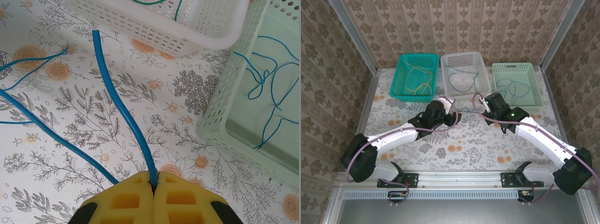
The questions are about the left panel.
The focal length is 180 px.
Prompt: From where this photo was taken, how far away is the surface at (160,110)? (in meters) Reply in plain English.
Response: The depth of the surface at (160,110) is 0.280m.

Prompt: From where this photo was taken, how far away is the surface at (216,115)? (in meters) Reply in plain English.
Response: The depth of the surface at (216,115) is 0.246m.

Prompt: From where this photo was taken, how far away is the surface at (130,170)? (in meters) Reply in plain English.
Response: The depth of the surface at (130,170) is 0.251m.

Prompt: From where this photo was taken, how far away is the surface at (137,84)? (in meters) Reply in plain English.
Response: The depth of the surface at (137,84) is 0.280m.

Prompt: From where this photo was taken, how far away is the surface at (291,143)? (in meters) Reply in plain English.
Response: The depth of the surface at (291,143) is 0.319m.

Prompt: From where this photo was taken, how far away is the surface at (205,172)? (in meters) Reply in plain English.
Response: The depth of the surface at (205,172) is 0.275m.

